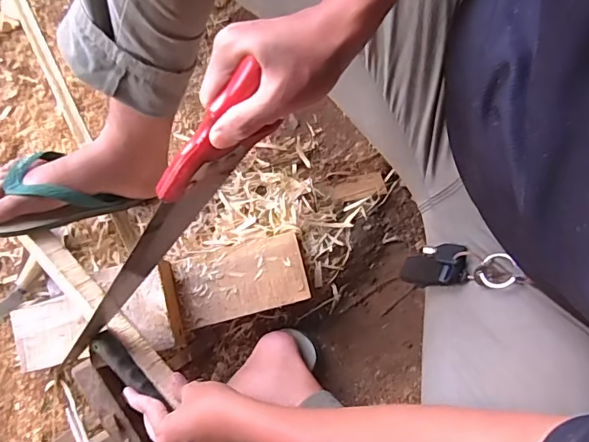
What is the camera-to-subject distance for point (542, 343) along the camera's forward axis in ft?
1.24

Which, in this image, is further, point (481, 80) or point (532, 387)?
point (532, 387)

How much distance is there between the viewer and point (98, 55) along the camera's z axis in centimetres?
52.7

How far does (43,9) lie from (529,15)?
0.77 metres

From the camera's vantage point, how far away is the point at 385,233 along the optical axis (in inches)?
27.75

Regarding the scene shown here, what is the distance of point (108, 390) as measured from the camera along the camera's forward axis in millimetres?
627

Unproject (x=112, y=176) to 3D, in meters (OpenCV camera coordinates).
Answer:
(-0.237, -0.058, 0.621)

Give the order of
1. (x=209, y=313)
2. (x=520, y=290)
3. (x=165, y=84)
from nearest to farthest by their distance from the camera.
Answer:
(x=520, y=290), (x=165, y=84), (x=209, y=313)

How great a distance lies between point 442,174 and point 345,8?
0.19m

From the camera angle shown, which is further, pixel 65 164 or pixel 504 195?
pixel 65 164

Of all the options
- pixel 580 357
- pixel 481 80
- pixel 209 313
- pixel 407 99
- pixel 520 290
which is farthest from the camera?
pixel 209 313

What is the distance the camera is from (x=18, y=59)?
0.75m

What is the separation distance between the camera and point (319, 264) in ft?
2.26

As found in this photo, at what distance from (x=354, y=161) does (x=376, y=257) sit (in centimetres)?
15.1

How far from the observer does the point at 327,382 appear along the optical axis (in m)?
0.69

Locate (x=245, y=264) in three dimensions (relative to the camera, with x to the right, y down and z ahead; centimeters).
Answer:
(-6.8, 6.1, 66.0)

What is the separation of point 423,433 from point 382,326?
35.1cm

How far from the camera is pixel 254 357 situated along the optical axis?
64.5 cm

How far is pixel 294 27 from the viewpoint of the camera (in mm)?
331

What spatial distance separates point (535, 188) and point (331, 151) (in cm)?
48.4

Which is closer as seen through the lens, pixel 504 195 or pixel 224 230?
pixel 504 195

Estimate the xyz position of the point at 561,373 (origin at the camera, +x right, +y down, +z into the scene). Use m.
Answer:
(0.204, 0.116, 0.363)

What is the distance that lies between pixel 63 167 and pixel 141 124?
11.1cm
